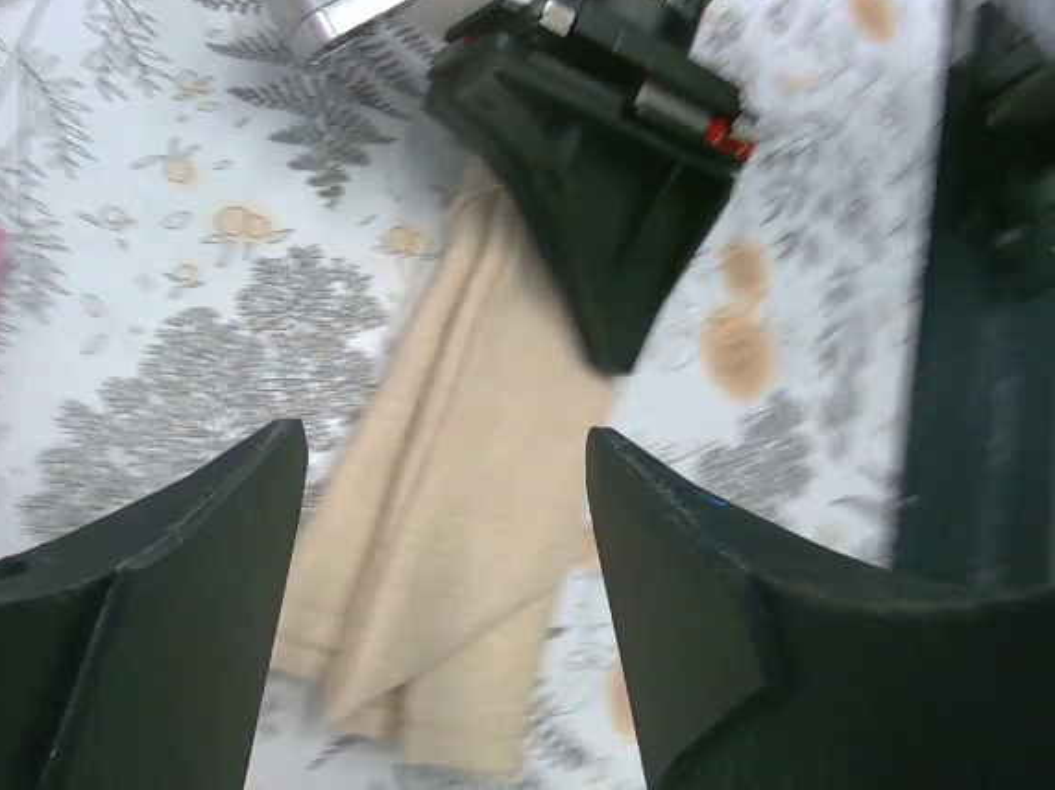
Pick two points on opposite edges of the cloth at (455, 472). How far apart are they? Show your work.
True span ~ 18.0 cm
Opposite edges: (388, 733), (520, 220)
Span in pixels = sqrt((520 - 388)**2 + (733 - 220)**2) = 530 px
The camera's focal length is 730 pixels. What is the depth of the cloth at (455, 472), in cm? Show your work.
Distance = focal length * true span / span in pixels = 730 * 18.0 / 530 = 24.8 cm
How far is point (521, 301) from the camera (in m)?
0.27
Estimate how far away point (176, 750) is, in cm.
8.3
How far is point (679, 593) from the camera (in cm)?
9.0
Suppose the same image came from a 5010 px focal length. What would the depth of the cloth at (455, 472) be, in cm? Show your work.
Distance = focal length * true span / span in pixels = 5010 * 18.0 / 530 = 170.2 cm
